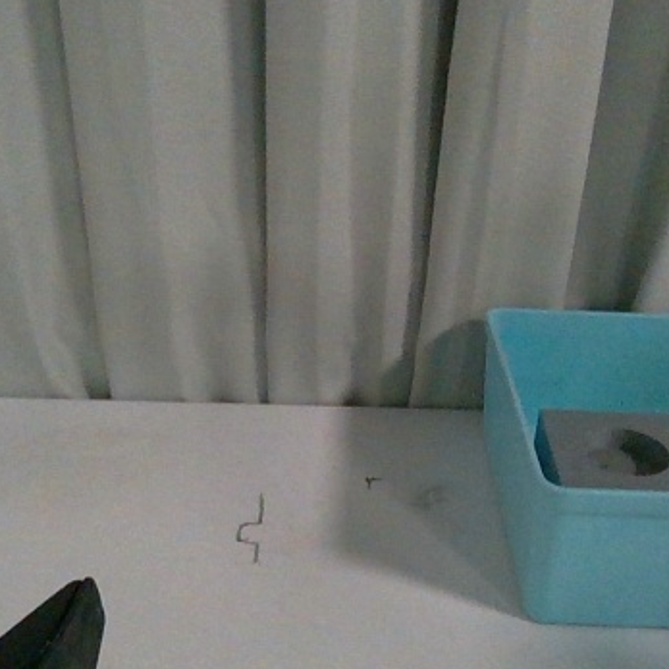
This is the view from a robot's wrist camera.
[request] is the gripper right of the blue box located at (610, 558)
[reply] No
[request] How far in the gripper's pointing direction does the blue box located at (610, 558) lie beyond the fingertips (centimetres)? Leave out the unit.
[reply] 24.6
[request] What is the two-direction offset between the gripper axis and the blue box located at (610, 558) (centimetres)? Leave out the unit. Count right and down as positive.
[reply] 14.3, 20.0
